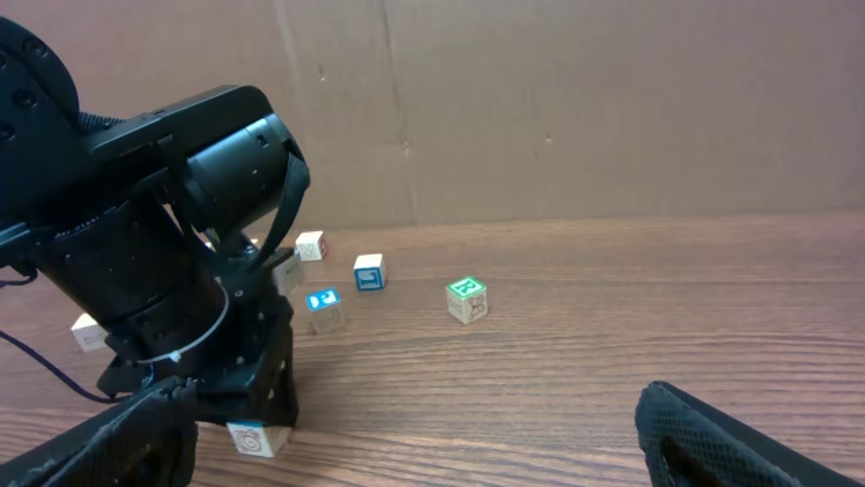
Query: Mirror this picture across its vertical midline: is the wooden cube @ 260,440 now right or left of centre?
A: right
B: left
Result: A: right
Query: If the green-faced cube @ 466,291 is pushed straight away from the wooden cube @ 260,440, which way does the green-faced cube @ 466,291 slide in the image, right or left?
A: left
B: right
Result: B: right
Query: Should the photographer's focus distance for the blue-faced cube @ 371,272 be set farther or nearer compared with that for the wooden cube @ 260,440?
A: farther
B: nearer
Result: A: farther
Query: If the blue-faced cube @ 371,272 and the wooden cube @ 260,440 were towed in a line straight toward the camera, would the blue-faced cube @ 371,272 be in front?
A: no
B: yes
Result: A: no
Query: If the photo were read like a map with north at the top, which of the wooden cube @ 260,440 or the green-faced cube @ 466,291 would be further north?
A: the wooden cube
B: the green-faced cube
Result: B: the green-faced cube
